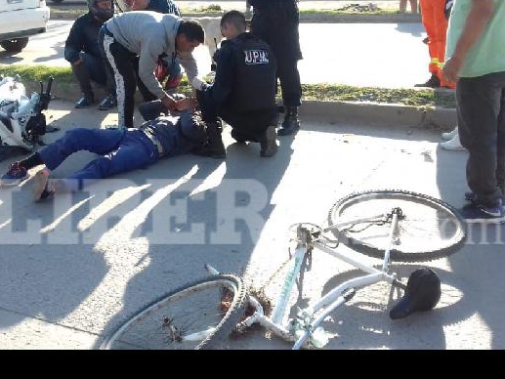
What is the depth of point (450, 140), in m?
5.55
